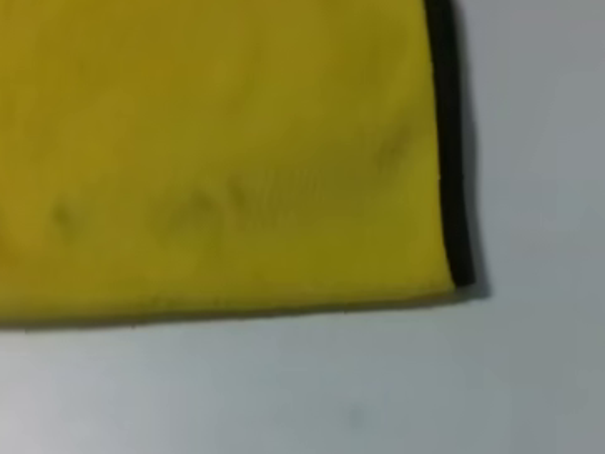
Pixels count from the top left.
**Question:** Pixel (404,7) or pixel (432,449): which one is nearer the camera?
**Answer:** pixel (432,449)

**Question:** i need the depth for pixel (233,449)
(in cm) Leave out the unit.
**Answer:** 40

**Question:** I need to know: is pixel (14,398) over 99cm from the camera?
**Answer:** no

